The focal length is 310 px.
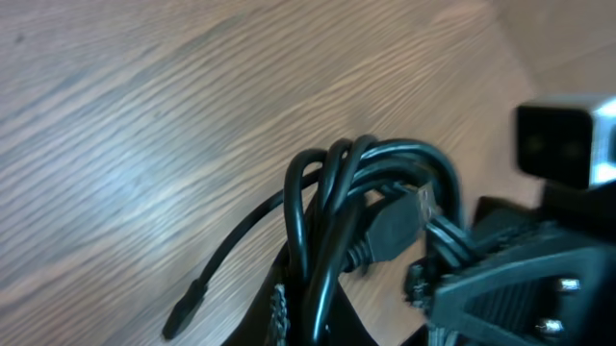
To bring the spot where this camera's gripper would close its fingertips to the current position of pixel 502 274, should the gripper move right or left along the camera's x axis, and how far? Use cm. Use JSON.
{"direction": "right", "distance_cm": 8.2}

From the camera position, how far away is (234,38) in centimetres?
34.4

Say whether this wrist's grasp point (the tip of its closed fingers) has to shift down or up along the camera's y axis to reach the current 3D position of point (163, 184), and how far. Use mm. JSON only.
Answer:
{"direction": "up", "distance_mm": 24}

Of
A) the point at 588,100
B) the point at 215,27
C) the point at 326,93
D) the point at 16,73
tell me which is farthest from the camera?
the point at 326,93

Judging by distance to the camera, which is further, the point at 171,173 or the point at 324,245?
the point at 171,173

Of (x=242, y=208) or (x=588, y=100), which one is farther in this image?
(x=242, y=208)

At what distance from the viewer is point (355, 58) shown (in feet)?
1.42

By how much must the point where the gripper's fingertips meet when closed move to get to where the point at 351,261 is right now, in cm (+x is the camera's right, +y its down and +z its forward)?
(1.6, -0.4, 1.1)

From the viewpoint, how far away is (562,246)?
0.14m

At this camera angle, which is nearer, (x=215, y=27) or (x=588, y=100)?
(x=588, y=100)

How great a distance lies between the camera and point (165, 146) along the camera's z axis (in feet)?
0.94

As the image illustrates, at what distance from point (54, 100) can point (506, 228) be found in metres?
0.33

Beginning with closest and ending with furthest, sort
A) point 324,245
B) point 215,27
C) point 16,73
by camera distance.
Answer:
point 324,245
point 16,73
point 215,27

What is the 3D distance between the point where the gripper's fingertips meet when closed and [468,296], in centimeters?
7.6

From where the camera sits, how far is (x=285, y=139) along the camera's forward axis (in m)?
0.35

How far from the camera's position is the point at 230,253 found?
11.65 inches

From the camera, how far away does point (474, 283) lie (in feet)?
0.42

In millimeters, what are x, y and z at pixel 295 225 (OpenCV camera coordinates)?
(-4, 14, 85)

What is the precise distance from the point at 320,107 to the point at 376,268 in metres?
0.21

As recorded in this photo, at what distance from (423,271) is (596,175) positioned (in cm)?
9.2

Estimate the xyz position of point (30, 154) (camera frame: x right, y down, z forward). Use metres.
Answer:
(-0.212, -0.015, 0.236)

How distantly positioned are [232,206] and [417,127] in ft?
1.01

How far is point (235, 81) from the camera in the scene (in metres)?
0.34

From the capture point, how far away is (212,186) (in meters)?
0.30

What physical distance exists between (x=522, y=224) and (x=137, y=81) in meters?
0.32

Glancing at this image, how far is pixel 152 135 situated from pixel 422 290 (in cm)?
25.6

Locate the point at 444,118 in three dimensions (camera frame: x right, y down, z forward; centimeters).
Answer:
(22.2, -9.0, 51.1)
